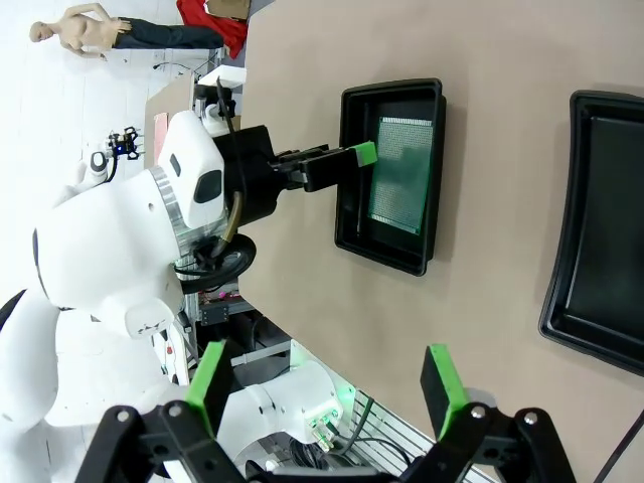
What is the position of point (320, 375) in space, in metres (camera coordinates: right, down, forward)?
(-0.004, 0.274, 0.761)

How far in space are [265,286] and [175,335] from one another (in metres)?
1.341

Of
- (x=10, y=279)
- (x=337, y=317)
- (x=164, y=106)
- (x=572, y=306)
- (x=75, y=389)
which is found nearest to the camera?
(x=572, y=306)

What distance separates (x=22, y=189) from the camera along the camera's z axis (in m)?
2.085

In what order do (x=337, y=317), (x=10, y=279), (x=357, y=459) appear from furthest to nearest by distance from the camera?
(x=10, y=279), (x=357, y=459), (x=337, y=317)

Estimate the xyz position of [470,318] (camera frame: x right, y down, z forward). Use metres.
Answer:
(0.146, 0.067, 0.332)

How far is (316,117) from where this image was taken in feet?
1.600

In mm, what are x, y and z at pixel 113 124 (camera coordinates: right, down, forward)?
(-1734, -1050, 2512)

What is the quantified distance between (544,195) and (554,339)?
0.118 metres

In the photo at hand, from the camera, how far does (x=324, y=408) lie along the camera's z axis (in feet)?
2.381

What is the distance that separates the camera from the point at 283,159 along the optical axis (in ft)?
1.135

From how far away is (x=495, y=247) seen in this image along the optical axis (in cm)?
30.3

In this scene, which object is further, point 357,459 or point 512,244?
point 357,459

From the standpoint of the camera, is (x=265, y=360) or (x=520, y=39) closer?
(x=520, y=39)

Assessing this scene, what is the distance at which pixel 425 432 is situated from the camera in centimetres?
38.9

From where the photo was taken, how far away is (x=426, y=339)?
380 mm

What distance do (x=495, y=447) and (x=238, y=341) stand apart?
2.496m

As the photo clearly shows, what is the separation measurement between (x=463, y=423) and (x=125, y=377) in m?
3.294

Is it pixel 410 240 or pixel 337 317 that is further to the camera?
pixel 337 317

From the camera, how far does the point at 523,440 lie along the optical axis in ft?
0.262

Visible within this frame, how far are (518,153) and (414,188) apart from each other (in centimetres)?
12.3

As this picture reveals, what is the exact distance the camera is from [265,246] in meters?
0.644

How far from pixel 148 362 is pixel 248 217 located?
3049 mm
